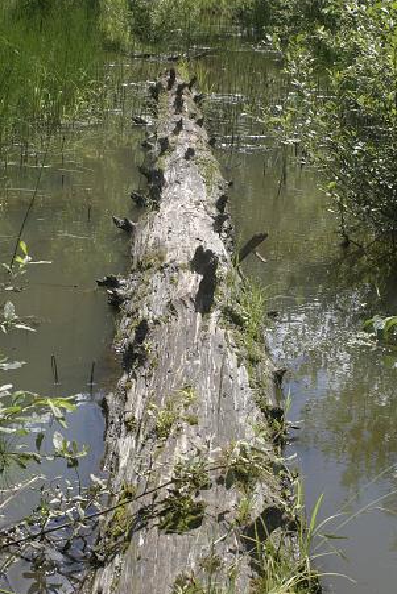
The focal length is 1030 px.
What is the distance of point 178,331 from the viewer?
4.44 m

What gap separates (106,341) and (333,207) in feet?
9.95

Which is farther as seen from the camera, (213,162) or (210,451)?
(213,162)

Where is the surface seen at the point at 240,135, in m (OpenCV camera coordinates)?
(0.47, -1.80, 11.41)

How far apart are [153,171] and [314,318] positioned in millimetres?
2028

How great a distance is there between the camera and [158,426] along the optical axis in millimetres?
3610

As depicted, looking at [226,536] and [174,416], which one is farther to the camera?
[174,416]

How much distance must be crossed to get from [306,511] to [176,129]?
5249mm

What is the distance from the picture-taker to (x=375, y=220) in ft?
22.7

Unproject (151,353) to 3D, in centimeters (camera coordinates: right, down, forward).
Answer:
(-20, 24, 433)

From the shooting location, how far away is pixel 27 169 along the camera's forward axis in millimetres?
8842

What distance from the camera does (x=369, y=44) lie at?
656cm

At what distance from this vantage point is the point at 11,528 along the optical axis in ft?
10.9

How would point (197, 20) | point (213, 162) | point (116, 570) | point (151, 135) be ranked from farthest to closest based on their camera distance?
1. point (197, 20)
2. point (151, 135)
3. point (213, 162)
4. point (116, 570)

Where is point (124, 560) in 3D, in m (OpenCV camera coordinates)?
(-0.21, 0.76, 2.95)

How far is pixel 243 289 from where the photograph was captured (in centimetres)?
538

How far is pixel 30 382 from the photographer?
4.93 m

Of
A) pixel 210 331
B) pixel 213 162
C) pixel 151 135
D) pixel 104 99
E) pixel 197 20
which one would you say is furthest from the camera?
pixel 197 20

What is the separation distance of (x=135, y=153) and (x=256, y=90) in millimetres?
3975

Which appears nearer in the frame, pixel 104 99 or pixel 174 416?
pixel 174 416

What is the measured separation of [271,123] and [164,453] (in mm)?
4341

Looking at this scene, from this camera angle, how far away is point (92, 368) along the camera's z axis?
4846 millimetres

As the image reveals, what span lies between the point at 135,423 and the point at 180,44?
15939mm
